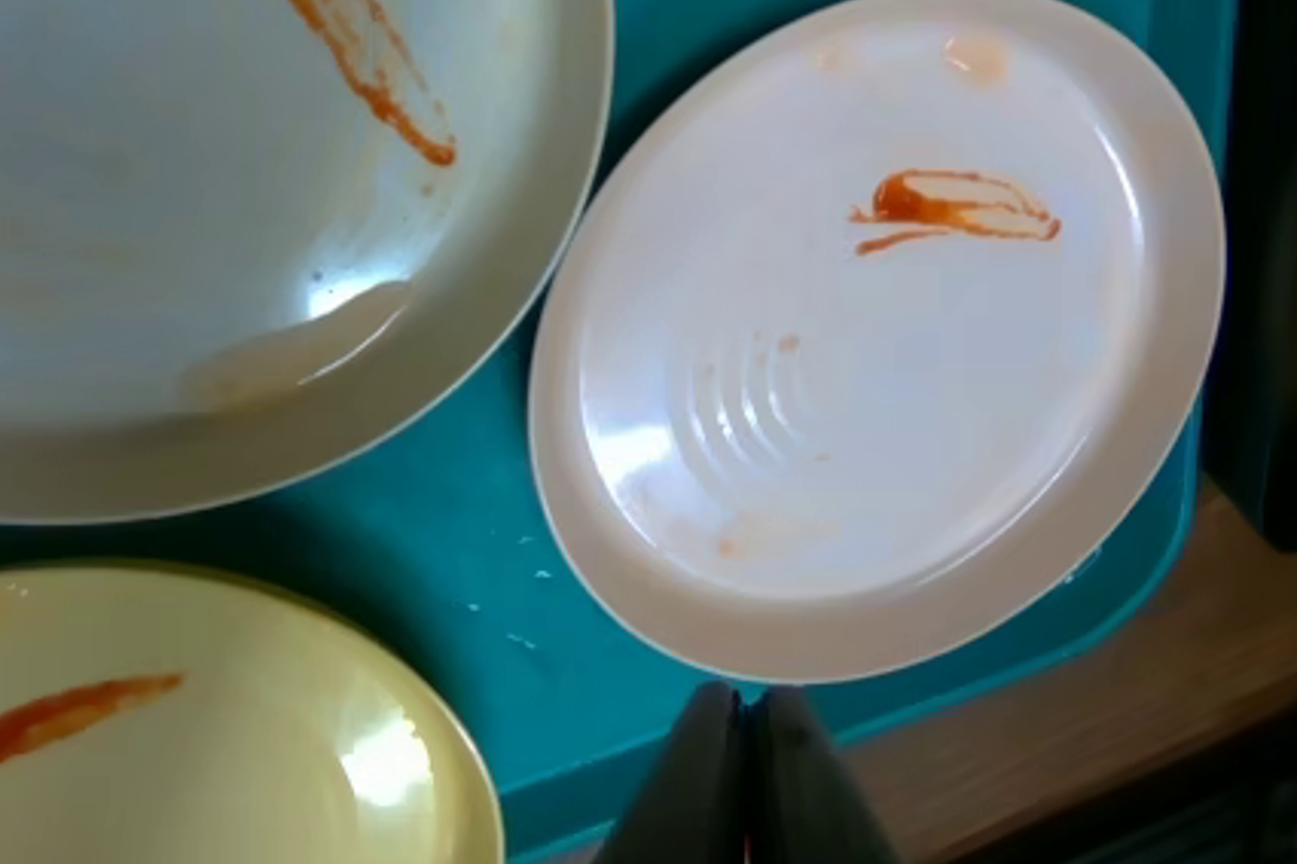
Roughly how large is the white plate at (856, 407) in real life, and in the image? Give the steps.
True size ≈ 18.3 cm
Opposite edges: (615, 615), (1136, 54)
Size in the image = √((1136 - 615)² + (615 - 54)²) = 766 px
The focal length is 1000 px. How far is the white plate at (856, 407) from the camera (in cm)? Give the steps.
Distance from the camera = focal length · true size / size in the image = 1000 · 18.3 / 766 = 23.9 cm
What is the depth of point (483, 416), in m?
0.24
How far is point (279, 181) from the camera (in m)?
0.19
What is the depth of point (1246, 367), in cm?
27.9
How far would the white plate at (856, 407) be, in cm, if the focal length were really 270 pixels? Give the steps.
Distance from the camera = focal length · true size / size in the image = 270 · 18.3 / 766 = 6.5 cm
